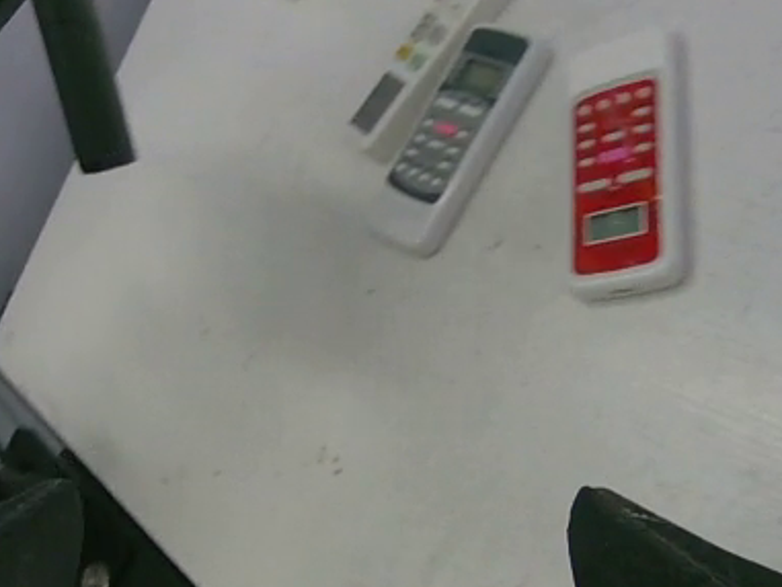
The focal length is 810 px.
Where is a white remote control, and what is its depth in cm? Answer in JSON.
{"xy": [499, 66], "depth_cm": 43.6}
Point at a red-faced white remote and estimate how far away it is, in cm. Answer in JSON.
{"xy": [627, 177], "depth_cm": 37.1}
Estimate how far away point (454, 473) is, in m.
0.41
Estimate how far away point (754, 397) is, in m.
0.33
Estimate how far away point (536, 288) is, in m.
0.41
